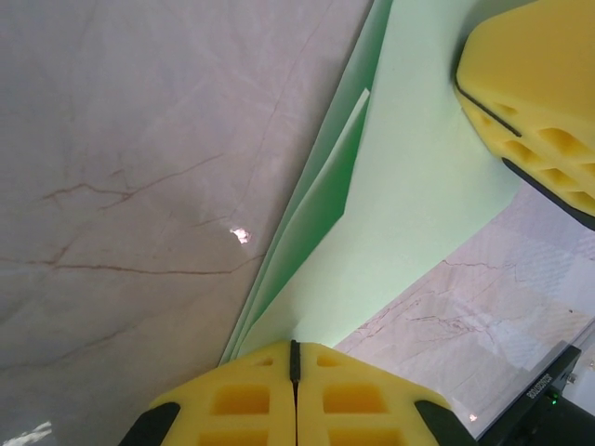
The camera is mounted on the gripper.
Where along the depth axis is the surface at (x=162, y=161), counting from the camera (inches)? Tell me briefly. Looks like 2.2 inches.
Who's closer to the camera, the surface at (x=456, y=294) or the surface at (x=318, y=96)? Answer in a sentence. Pretty sure it's the surface at (x=318, y=96).
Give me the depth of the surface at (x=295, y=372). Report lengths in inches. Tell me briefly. Roughly 2.9 inches.
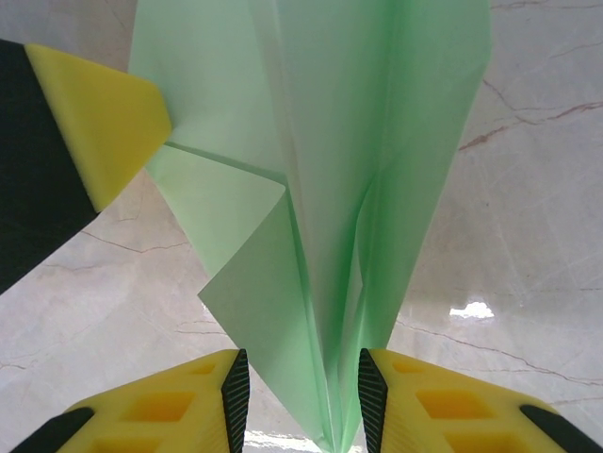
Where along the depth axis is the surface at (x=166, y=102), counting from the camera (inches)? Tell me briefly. Looks like 4.3 inches.
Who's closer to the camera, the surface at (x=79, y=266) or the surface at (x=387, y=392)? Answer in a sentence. Pretty sure it's the surface at (x=387, y=392).
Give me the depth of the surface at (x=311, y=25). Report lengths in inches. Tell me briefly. Roughly 3.8 inches.
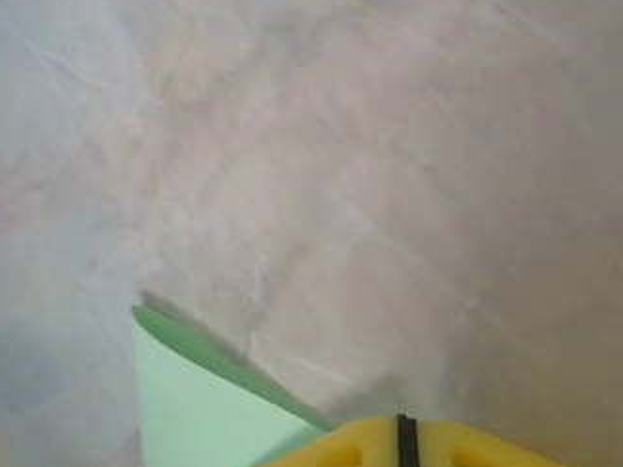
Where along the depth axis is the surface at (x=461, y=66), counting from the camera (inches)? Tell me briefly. Looks like 3.2 inches.
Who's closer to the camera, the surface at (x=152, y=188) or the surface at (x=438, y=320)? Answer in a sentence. Pretty sure it's the surface at (x=438, y=320).
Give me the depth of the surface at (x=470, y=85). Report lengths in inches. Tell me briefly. Roughly 3.2 inches.
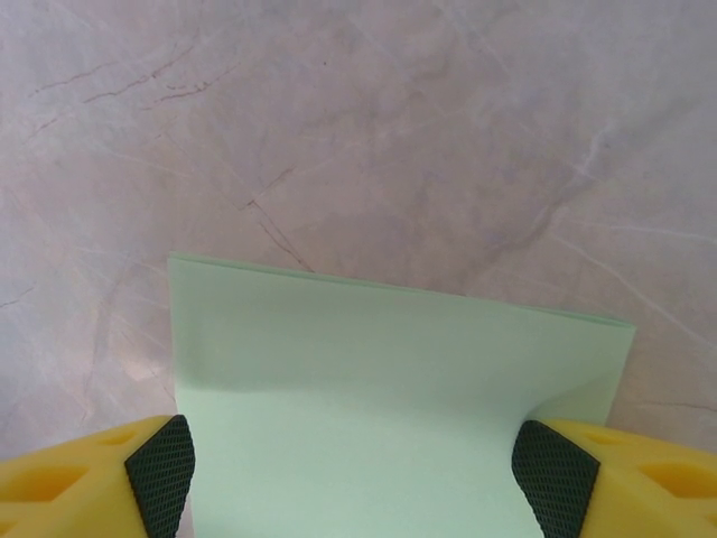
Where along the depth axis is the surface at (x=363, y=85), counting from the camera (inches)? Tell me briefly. Looks like 3.0 inches.
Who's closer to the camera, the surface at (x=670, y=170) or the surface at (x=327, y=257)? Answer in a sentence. Pretty sure it's the surface at (x=670, y=170).
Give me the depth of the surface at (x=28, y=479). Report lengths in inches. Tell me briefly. Roughly 2.7 inches.
